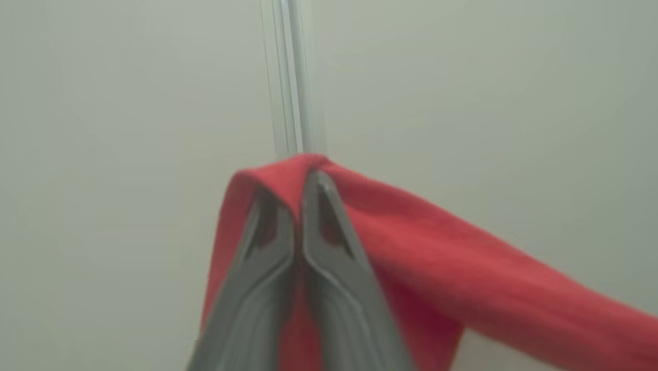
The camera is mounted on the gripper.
**Question:** How far back from the lens is point (575,111)?
**Answer:** Roughly 77.7 cm

**Question:** quick q: point (77,124) farther from cam than point (464,141)?
**Answer:** No

**Question:** Which one is closer to the lens, point (67,8) or point (521,180), in this image?
**Answer:** Point (67,8)

